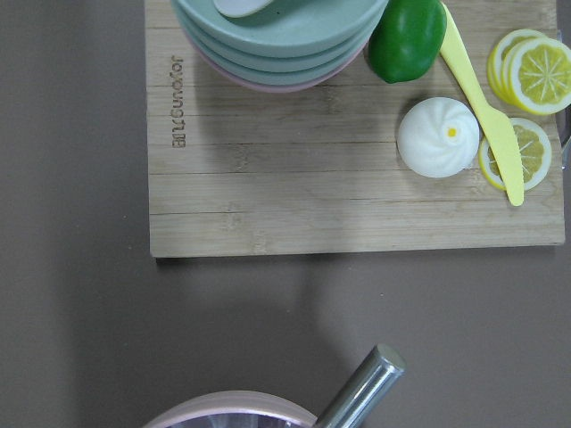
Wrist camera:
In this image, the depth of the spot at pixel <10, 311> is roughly 33 centimetres.
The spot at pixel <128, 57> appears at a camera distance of 33 centimetres.
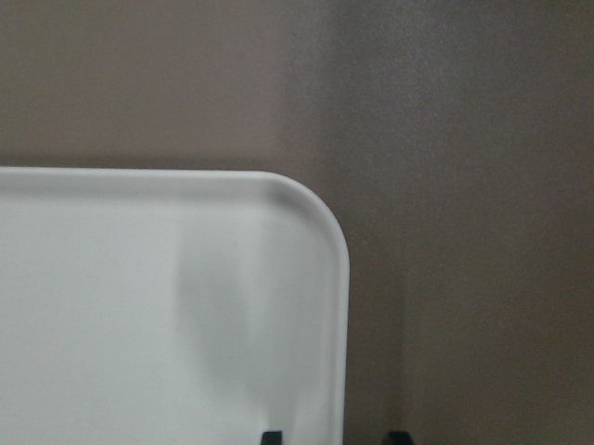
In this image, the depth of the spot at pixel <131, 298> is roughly 17 centimetres.
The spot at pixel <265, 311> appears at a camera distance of 17 centimetres.
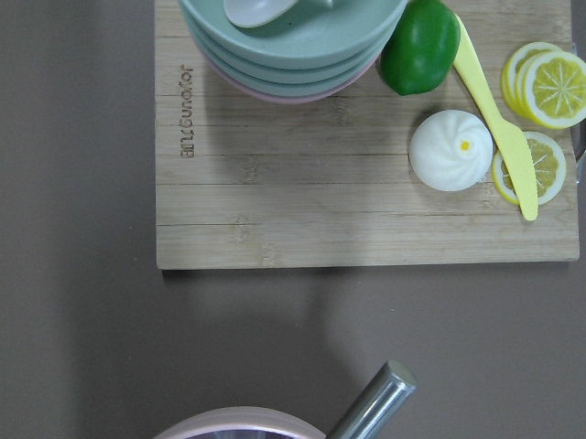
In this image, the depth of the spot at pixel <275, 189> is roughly 32 centimetres.
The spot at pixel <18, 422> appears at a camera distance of 33 centimetres.
